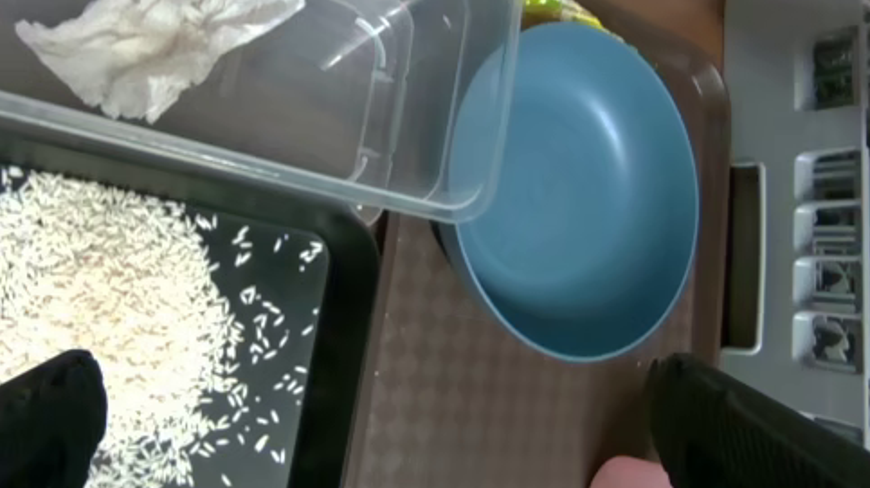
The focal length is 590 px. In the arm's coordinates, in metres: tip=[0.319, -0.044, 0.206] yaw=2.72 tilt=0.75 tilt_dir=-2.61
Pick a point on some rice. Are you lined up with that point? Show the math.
Rice: at (47, 301)
Where the gripper would land if it went straight down: (163, 297)
Offset right in the picture ≈ -0.049 m
Offset up in the picture ≈ -0.001 m
Picture right, in the arm's axes = (cos(yaw), sin(yaw)) = (cos(2.72), sin(2.72)) = (-0.912, 0.409)
Picture up, in the arm's axes = (-sin(yaw), cos(yaw)) = (-0.409, -0.912)
Move = offset right × picture right + offset up × picture up = -0.049 × (-0.912, 0.409) + (-0.001) × (-0.409, -0.912) = (0.045, -0.019) m
Goal = tip + move = (0.319, -0.044) + (0.045, -0.019) = (0.364, -0.063) m
Distance to move = √(0.045² + (-0.019)²) = 0.049 m
Lined up (within 0.02 m)? 0.049 ≥ 0.02, so no
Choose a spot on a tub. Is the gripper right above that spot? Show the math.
Tub: at (407, 69)
Where the gripper would land if it went straight down: (163, 297)
Offset right in the picture ≈ 0.125 m
Offset up in the picture ≈ 0.127 m
Picture right, in the arm's axes = (cos(yaw), sin(yaw)) = (cos(2.72), sin(2.72)) = (-0.912, 0.409)
Picture up, in the arm's axes = (-sin(yaw), cos(yaw)) = (-0.409, -0.912)
Move = offset right × picture right + offset up × picture up = 0.125 × (-0.912, 0.409) + 0.127 × (-0.409, -0.912) = (-0.166, -0.065) m
Goal = tip + move = (0.319, -0.044) + (-0.166, -0.065) = (0.153, -0.109) m
Distance to move = √((-0.166)² + (-0.065)²) = 0.178 m
Lined up (within 0.02 m)? 0.178 ≥ 0.02, so no
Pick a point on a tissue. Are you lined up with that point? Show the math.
Tissue: at (155, 17)
Where the gripper would land if it went straight down: (163, 297)
Offset right in the picture ≈ -0.015 m
Offset up in the picture ≈ 0.126 m
Picture right, in the arm's axes = (cos(yaw), sin(yaw)) = (cos(2.72), sin(2.72)) = (-0.912, 0.409)
Picture up, in the arm's axes = (-sin(yaw), cos(yaw)) = (-0.409, -0.912)
Move = offset right × picture right + offset up × picture up = -0.015 × (-0.912, 0.409) + 0.126 × (-0.409, -0.912) = (-0.038, -0.121) m
Goal = tip + move = (0.319, -0.044) + (-0.038, -0.121) = (0.281, -0.165) m
Distance to move = √((-0.038)² + (-0.121)²) = 0.127 m
Lined up (within 0.02 m)? 0.127 ≥ 0.02, so no
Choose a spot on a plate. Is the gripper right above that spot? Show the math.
Plate: at (580, 193)
Where the gripper would land if it went straight down: (163, 297)
Offset right in the picture ≈ 0.273 m
Offset up in the picture ≈ 0.064 m
Picture right, in the arm's axes = (cos(yaw), sin(yaw)) = (cos(2.72), sin(2.72)) = (-0.912, 0.409)
Picture up, in the arm's axes = (-sin(yaw), cos(yaw)) = (-0.409, -0.912)
Move = offset right × picture right + offset up × picture up = 0.273 × (-0.912, 0.409) + 0.064 × (-0.409, -0.912) = (-0.275, 0.053) m
Goal = tip + move = (0.319, -0.044) + (-0.275, 0.053) = (0.044, 0.009) m
Distance to move = √((-0.275)² + 0.053²) = 0.280 m
Lined up (within 0.02 m)? 0.280 ≥ 0.02, so no
